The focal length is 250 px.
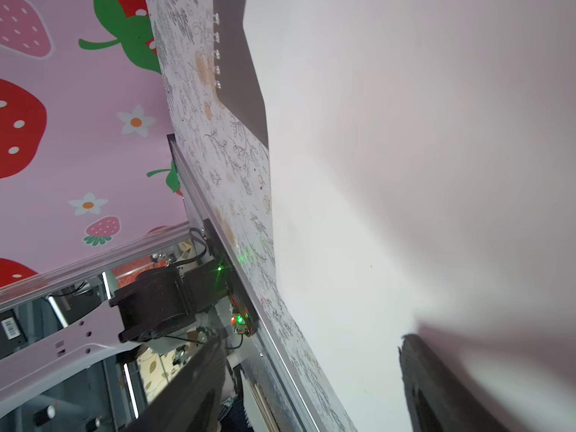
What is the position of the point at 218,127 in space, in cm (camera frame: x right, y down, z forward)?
(-6.9, -8.3, 26.3)

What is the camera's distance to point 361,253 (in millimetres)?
111

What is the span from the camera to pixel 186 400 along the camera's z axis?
7.3 cm

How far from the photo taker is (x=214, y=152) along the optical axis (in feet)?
0.988

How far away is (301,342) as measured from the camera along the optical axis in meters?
0.244

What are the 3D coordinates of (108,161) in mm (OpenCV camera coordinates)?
(-358, -103, 547)

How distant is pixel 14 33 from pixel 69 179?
0.763 feet

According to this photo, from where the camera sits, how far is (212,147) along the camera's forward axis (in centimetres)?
29.9

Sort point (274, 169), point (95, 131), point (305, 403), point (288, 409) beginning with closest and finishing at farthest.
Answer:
point (274, 169) < point (305, 403) < point (288, 409) < point (95, 131)

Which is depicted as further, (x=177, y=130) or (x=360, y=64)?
(x=177, y=130)

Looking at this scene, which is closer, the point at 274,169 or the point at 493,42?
the point at 493,42

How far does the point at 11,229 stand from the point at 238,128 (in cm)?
59.8

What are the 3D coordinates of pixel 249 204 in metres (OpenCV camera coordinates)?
(-0.036, -0.011, 0.249)

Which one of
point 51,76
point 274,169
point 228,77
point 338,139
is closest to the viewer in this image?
point 338,139

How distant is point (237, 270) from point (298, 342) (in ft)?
0.511

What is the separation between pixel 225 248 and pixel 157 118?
31.4cm

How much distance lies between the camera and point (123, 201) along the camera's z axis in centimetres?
62.3

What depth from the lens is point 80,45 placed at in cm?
41.2

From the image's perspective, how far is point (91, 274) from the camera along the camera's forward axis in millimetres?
674

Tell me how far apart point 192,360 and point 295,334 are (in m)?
0.183

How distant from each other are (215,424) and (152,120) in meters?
0.561

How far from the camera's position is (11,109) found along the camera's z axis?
0.426m
